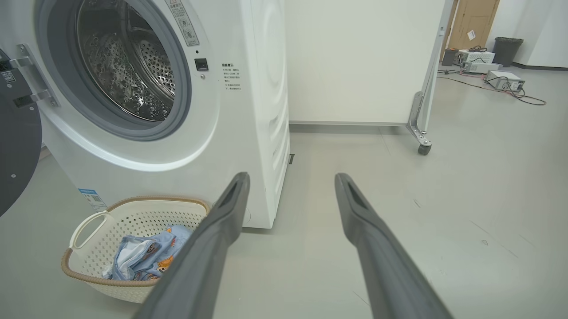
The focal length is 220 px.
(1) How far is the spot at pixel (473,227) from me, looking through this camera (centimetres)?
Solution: 59.7 centimetres
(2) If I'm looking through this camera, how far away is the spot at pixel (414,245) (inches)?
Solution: 22.2 inches
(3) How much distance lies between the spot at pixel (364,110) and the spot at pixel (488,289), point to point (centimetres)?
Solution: 75.2 centimetres
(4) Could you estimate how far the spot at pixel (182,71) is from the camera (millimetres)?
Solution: 394 millimetres
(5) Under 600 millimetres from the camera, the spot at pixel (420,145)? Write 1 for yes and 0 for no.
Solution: 0
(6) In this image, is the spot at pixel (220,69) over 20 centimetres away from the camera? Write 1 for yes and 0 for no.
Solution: 1
